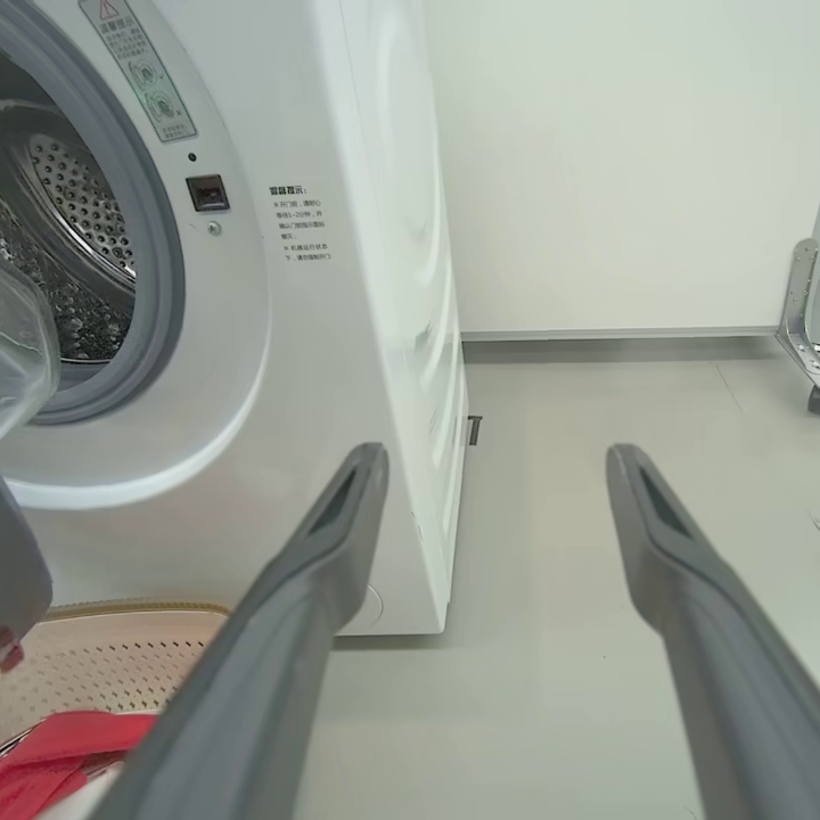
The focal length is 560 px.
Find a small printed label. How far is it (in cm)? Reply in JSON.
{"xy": [295, 203], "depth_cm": 31.9}
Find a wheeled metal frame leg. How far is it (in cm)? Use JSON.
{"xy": [796, 343], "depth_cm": 93.1}
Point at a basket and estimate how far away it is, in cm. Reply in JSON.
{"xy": [107, 662], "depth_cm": 49.8}
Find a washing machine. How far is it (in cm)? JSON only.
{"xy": [173, 149], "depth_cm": 32.0}
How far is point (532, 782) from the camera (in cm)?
46.4
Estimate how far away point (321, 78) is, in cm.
28.4
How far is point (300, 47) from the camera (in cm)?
27.6
